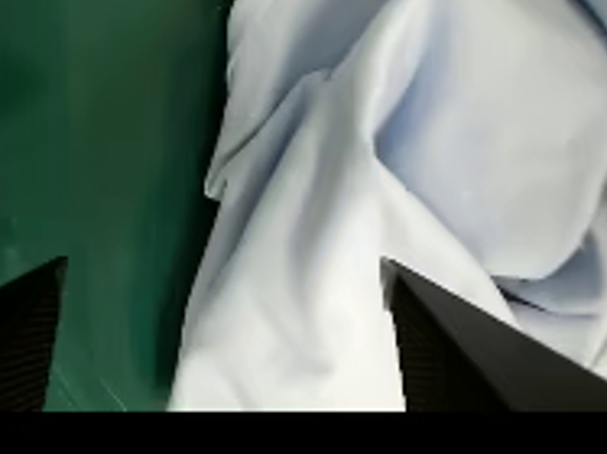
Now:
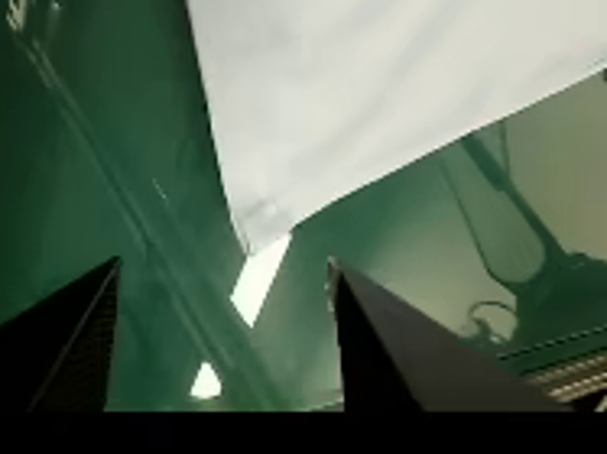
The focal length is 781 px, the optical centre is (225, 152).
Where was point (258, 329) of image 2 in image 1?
out of view
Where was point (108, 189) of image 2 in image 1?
out of view
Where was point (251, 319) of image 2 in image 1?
out of view
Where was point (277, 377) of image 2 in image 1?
out of view
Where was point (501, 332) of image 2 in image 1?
out of view
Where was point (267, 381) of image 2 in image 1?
out of view
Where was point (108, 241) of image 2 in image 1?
out of view
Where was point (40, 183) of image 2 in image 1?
out of view
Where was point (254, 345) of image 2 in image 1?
out of view
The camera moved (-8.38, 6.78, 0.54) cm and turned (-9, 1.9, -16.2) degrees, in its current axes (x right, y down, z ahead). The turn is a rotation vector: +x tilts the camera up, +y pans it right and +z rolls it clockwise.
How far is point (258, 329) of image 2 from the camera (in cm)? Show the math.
Same point in image 1: out of view, so can't triangulate
Depth: about 36.3 cm
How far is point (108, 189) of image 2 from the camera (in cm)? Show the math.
Same point in image 1: out of view, so can't triangulate
Depth: about 27.7 cm
